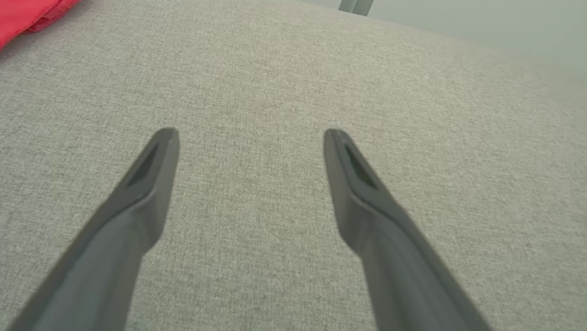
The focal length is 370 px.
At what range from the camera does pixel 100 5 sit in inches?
11.61

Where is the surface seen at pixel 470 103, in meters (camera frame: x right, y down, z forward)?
(0.155, -0.056, 0.338)

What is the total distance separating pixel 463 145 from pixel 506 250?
3.27 inches

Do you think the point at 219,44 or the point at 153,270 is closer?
the point at 153,270

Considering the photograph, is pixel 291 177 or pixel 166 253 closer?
pixel 166 253

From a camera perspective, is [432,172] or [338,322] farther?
[432,172]

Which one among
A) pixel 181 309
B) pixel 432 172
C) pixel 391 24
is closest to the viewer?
pixel 181 309

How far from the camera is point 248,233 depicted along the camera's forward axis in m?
0.192

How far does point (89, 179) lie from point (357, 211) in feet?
0.511

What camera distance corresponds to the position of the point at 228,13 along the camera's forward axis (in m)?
0.347

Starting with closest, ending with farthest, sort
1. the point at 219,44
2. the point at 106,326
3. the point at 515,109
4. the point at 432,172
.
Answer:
the point at 106,326
the point at 432,172
the point at 219,44
the point at 515,109

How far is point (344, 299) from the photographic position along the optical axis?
0.618 ft

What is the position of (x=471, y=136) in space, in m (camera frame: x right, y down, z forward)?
(0.136, -0.023, 0.299)

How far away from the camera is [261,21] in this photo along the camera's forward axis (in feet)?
1.161

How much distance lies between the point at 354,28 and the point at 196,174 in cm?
28.7

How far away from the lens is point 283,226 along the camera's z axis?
200mm

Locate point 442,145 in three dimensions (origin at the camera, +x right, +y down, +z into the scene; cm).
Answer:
(10.7, -1.6, 28.1)

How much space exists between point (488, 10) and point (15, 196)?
0.908 metres

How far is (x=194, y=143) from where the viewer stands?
0.217 m

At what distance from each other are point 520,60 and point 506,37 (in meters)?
0.431

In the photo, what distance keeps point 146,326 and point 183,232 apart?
0.147ft

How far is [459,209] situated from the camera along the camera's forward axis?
0.800 feet

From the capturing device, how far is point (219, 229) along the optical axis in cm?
18.9
